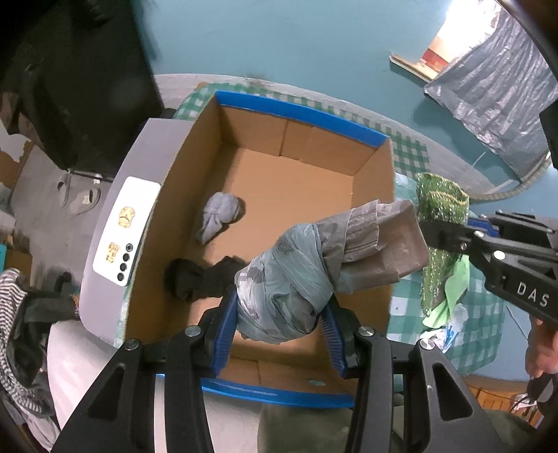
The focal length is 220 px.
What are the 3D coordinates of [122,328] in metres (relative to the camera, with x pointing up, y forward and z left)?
(-0.132, 0.222, 0.221)

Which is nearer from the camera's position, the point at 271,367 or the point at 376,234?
the point at 376,234

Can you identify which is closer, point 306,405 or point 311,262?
point 311,262

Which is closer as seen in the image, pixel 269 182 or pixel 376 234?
pixel 376 234

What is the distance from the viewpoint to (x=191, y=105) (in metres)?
0.721

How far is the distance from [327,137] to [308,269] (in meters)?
0.221

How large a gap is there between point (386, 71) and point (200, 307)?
93.3 centimetres

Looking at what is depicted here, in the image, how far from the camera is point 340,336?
76 millimetres

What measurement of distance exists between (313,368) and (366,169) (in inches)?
11.29

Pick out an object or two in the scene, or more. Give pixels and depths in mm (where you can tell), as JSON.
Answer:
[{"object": "green sequined cloth", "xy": [441, 206], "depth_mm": 105}, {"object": "open cardboard box", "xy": [195, 167], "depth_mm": 235}, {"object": "knotted grey cloth", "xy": [218, 216], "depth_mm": 255}, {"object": "black cloth", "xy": [195, 276], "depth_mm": 219}, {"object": "striped garment", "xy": [13, 313]}]

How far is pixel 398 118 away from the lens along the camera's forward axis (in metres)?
0.759

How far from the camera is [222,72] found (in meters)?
0.721

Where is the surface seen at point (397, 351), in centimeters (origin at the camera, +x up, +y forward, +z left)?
(-4.7, 6.6, -4.8)

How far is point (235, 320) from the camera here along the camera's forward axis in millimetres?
100

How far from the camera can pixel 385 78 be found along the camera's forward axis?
23.32 inches

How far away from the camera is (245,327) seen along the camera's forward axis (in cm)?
10.0

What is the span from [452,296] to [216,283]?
36.3 cm

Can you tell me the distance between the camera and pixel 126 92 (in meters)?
0.593
